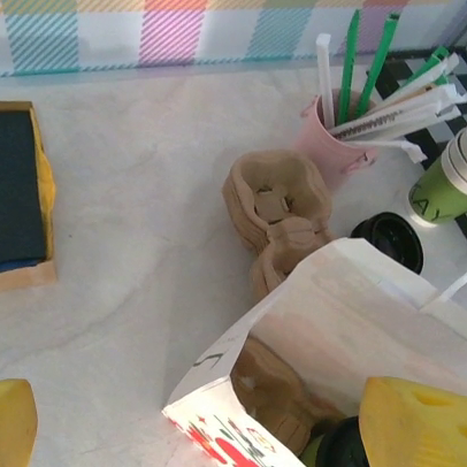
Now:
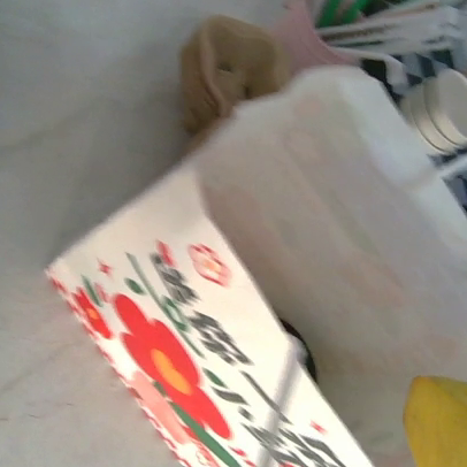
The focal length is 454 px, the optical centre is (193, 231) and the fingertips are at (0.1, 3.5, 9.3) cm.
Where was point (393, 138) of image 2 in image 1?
[396, 277]
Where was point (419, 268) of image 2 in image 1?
out of view
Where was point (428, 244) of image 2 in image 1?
[464, 347]
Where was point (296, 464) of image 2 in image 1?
out of view
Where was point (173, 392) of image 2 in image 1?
out of view
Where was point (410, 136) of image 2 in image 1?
[408, 273]
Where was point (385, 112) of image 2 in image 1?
[381, 259]
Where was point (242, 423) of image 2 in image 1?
out of view
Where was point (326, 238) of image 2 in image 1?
[381, 345]
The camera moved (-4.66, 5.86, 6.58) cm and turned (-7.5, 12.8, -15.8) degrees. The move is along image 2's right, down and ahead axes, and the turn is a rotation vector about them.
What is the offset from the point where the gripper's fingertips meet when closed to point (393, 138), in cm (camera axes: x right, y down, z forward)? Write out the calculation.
Match in image 1: (396, 277)
Lens distortion: small
Corrected for the turn = (396, 277) rotated by (7.5, -12.8, 15.8) degrees = (273, 253)
Parallax in x = 273 - 393 = -120 px
Pixels from centre = 273 - 193 = 80 px
Depth = (focal length · move right - pixels from centre · move ahead) / parallax = (454 · (-4.66) - 80 · 6.58) / (-120) = (-2115.64 - 526.4) / (-120) = -2642.04 / (-120) = 22.0 cm
Right of the camera = (x - centre x) · depth / focal length = (393 - 193) · 22.0 / 454 = 9.7 cm
Down from the camera = (y - centre y) · depth / focal length = (138 - 231) · 22.0 / 454 = -4.5 cm
Offset = (right, down, depth) - fingertips = (9.7, -4.5, 22.0) - (0.1, 3.5, 9.3) = (9.6, -8.0, 12.7) cm
Would the fingertips close on that exact spot? no
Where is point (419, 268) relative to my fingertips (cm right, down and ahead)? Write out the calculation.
Match in image 1: out of view, so can't triangulate
Depth by eye ≈ 25.6 cm
Right of the camera = (x - centre x) · depth / focal length = (419 - 193) · 25.6 / 454 = 12.7 cm
Down from the camera = (y - centre y) · depth / focal length = (268 - 231) · 25.6 / 454 = 2.1 cm
Offset = (right, down, depth) - fingertips = (12.7, 2.1, 25.6) - (0.1, 3.5, 9.3) = (12.6, -1.4, 16.3) cm
Would the fingertips close on that exact spot? no
